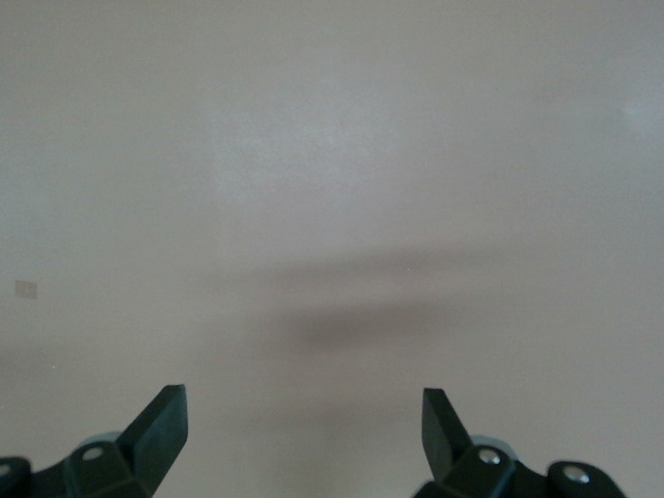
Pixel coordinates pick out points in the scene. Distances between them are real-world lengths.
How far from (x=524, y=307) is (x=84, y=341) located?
0.616 meters

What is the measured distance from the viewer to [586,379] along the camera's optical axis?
1.859ft

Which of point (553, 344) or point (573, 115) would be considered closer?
point (573, 115)

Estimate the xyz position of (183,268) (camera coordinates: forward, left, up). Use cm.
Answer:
(54.4, 20.6, -2.4)

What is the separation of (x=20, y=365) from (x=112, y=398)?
0.136 meters

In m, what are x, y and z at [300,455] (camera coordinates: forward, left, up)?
(0.583, 0.050, -0.300)

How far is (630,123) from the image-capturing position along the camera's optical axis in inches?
20.50

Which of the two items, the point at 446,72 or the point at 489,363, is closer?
the point at 446,72

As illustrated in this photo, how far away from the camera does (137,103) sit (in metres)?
0.516

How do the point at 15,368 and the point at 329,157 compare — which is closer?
the point at 329,157

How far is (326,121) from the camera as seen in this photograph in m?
0.520

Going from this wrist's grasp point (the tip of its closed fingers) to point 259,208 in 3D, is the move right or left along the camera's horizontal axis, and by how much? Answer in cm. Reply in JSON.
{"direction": "left", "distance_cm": 8.8}

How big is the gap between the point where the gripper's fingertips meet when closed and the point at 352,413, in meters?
0.447

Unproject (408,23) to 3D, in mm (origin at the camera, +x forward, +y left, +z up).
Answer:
(504, -93, 288)

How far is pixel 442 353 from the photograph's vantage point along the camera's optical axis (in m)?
0.562

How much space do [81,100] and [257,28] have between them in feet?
0.809

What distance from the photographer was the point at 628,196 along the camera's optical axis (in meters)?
0.533

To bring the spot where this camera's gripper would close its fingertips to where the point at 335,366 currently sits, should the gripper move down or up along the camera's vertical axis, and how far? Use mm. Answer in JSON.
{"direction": "down", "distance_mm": 103}

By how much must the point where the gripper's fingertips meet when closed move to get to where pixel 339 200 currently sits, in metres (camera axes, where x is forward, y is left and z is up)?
(0.369, -0.018, 0.126)

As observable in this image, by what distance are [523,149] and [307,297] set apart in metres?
0.347

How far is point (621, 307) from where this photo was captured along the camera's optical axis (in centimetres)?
55.3

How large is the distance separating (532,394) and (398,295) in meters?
0.244

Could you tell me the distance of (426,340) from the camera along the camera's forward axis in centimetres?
55.9

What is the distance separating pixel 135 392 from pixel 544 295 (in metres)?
0.591

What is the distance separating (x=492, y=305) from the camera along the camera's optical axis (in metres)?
0.553
